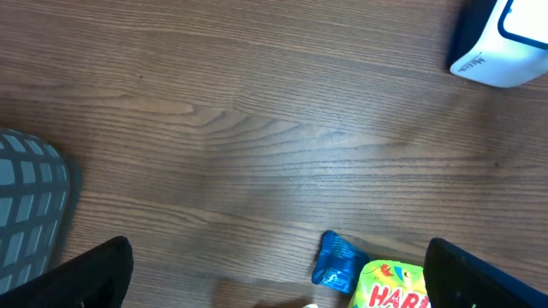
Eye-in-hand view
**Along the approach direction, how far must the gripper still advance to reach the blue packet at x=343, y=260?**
Roughly 157 millimetres

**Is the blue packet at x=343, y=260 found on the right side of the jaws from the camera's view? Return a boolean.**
True

